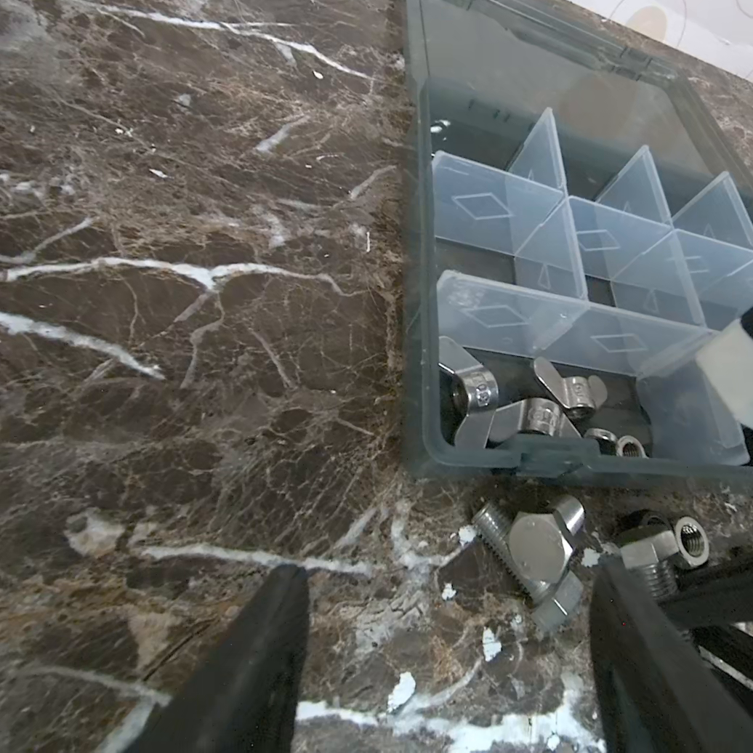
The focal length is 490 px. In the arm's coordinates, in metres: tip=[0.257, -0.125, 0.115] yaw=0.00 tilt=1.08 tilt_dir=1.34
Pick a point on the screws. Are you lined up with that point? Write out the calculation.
Screws: at (533, 554)
Going straight down, the gripper lands at: (326, 623)
Gap right in the picture ~ 0.071 m
Gap up in the picture ~ 0.021 m
Picture right, in the arm's axes = (cos(yaw), sin(yaw)) = (cos(0.00), sin(0.00)) = (1.000, 0.000)
Picture up, in the arm's axes = (-sin(yaw), cos(yaw)) = (0.000, 1.000)
Move = gap right * picture right + gap up * picture up = 0.071 * (1.000, 0.000) + 0.021 * (0.000, 1.000) = (0.071, 0.021) m
Target = tip + move = (0.257, -0.125) + (0.071, 0.021) = (0.328, -0.104) m
Length of the move = sqrt(0.071**2 + 0.021**2) = 0.074 m
Lined up (within 0.02 m)? 0.074 >= 0.02, so no
